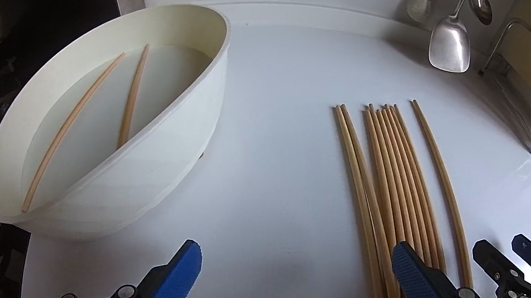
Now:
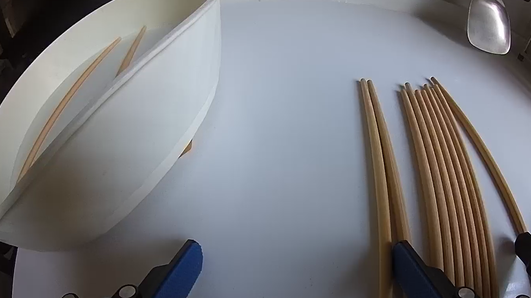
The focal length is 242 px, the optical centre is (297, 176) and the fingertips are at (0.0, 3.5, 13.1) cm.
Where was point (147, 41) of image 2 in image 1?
[154, 61]
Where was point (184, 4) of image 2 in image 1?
[186, 27]
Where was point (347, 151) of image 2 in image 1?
[327, 167]
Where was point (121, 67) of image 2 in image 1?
[133, 84]
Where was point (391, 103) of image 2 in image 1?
[359, 122]
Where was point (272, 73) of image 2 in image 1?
[264, 97]
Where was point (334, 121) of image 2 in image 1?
[316, 139]
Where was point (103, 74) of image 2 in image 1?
[114, 88]
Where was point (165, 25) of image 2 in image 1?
[168, 46]
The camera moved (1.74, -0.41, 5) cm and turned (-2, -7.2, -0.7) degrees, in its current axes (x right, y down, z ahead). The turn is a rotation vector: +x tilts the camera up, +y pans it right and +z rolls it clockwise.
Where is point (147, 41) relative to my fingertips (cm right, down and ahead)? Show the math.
In image 1: (154, 61)
Lens distortion: too large to triangulate
Estimated depth ~ 18.6 cm
Right of the camera ~ -15.5 cm
Down from the camera ~ -14.0 cm
Offset = (right, down, depth) - fingertips = (-15.5, -14.0, 18.6) - (0.0, 3.5, 13.1) = (-15.5, -17.5, 5.5) cm
Between the fingers? no
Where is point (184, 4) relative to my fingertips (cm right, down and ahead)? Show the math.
In image 1: (186, 27)
Lens distortion: too large to triangulate
Estimated depth ~ 17.8 cm
Right of the camera ~ -11.4 cm
Down from the camera ~ -17.4 cm
Offset = (right, down, depth) - fingertips = (-11.4, -17.4, 17.8) - (0.0, 3.5, 13.1) = (-11.4, -20.9, 4.7) cm
Between the fingers? no
